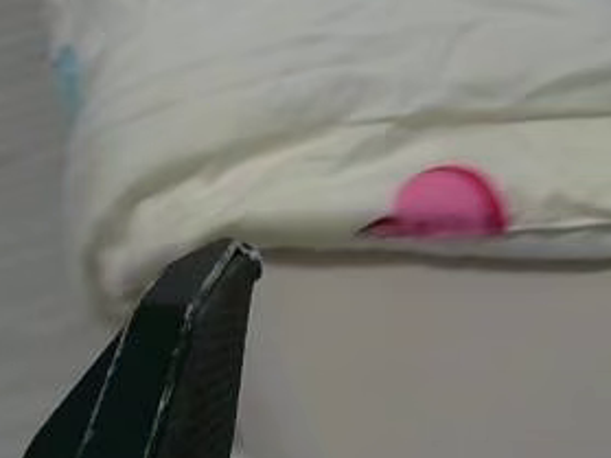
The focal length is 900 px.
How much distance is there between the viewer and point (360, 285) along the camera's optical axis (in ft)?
1.37

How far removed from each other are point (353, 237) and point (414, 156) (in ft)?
0.15

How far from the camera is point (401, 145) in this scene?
400 millimetres

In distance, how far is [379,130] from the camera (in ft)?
1.32

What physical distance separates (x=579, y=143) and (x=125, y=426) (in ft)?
1.15

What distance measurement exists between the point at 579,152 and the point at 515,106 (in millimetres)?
35

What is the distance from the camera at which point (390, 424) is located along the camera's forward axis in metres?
0.40

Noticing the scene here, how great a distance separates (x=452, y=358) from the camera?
40.4cm

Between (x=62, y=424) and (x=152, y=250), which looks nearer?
(x=62, y=424)

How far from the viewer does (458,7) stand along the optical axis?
1.348ft

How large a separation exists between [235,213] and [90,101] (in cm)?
11.2

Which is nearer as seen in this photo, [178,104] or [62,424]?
[62,424]

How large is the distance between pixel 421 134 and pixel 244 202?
0.09 m

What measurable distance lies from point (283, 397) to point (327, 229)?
3.09 inches

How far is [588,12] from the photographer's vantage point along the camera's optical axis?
1.326 ft

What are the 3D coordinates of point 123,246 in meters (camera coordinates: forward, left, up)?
(0.449, 0.087, -0.008)

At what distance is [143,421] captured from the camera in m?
0.08

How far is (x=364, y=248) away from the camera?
420 mm

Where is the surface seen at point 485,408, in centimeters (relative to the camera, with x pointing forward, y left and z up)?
(39.6, -8.0, -8.0)

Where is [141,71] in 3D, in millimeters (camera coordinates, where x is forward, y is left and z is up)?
(442, 79, 77)
